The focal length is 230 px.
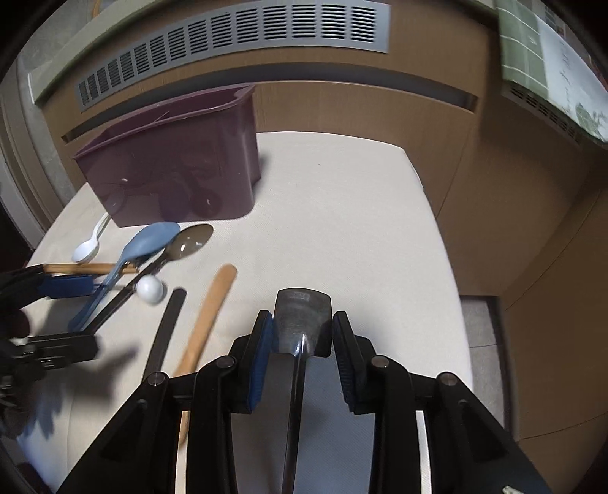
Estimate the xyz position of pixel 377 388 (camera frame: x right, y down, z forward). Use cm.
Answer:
(2.6, 4.5, 6.9)

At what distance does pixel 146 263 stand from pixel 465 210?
0.504 meters

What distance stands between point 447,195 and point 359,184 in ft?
0.776

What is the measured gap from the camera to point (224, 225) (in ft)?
0.657

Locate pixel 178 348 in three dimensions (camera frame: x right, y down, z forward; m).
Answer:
(-0.082, 0.060, 0.131)

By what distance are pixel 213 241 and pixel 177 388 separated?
0.459ft

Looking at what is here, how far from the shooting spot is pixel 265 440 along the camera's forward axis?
98 millimetres

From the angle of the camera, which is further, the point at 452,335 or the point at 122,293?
the point at 122,293

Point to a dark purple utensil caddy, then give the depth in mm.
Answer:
(179,163), 154 mm

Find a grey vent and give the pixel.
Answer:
(235,41)

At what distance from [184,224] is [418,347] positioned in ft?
0.730

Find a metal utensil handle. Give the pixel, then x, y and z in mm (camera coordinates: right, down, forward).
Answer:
(301,315), at (0, 31, 122)

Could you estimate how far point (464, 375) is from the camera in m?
0.113

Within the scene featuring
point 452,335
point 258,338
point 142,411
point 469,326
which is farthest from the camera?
point 469,326

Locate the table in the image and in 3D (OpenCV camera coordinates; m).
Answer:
[342,213], at (0.036, -0.040, 0.205)

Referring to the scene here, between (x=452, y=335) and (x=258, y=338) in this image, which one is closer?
(x=258, y=338)

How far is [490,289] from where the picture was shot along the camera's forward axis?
55.3 cm

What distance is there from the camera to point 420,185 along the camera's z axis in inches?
9.43

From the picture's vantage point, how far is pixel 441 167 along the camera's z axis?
31.4 centimetres

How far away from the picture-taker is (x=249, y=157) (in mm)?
188

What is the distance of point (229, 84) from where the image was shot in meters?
0.262
